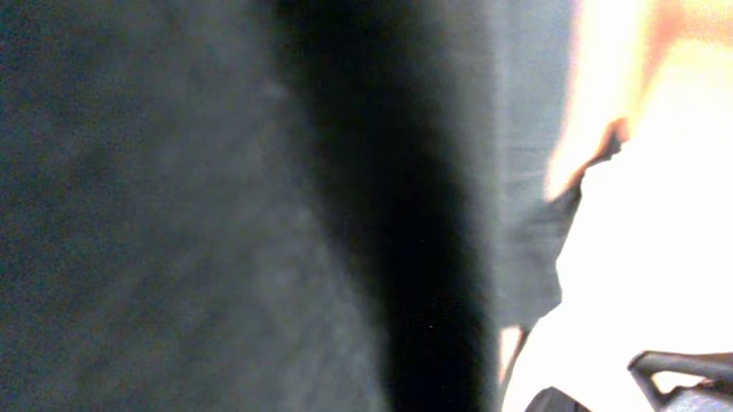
Camera-to-spot at <688, 393> range? In mm, please.
172 millimetres
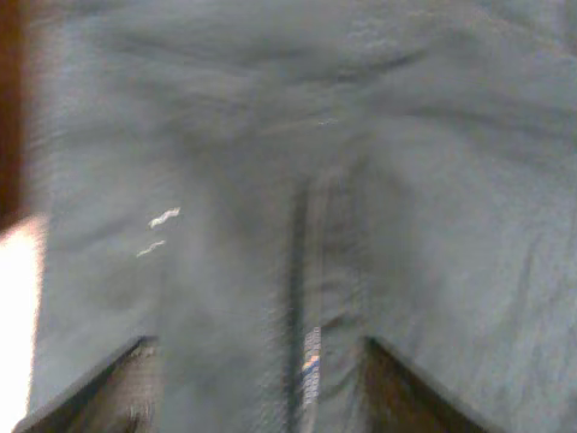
Camera-to-spot at <12, 143> range? In mm, please.
120 millimetres
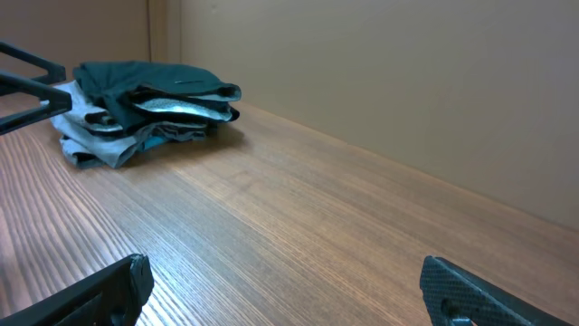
Camera-to-spot at <150, 158> range? In mm, please.
509 millimetres
